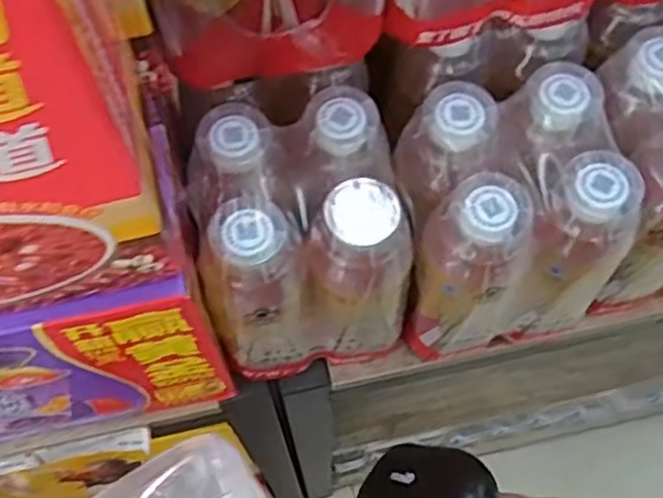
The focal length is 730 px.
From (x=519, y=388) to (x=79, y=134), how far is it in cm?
78.6

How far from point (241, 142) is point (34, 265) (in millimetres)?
153

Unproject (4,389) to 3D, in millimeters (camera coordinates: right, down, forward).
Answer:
(-201, 86, 439)

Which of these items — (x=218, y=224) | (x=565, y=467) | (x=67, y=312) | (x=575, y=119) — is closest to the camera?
(x=67, y=312)

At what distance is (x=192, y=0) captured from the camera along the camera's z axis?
14.94 inches

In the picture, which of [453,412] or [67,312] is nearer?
[67,312]

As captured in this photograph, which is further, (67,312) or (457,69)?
(457,69)

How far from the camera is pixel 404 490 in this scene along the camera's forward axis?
1.412ft

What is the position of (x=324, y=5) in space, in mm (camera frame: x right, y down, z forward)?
(-4, -130, 399)

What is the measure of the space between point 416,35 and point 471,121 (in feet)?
0.202

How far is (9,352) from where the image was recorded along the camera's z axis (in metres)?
0.390

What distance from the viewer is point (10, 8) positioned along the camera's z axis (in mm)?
197

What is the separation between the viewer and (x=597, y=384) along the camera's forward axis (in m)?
0.954

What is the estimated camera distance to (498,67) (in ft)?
1.647

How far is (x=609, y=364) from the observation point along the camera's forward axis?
3.114ft

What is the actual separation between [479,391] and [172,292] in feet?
2.065

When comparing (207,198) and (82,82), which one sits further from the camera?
(207,198)

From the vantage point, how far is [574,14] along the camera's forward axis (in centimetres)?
46.0

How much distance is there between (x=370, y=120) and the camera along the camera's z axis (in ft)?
1.458

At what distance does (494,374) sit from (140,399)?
0.528 metres

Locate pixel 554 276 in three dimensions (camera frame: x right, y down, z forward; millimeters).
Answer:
(139, 17, 463)

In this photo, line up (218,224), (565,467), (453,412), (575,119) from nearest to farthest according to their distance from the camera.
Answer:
(218,224), (575,119), (453,412), (565,467)

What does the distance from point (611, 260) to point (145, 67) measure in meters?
0.301
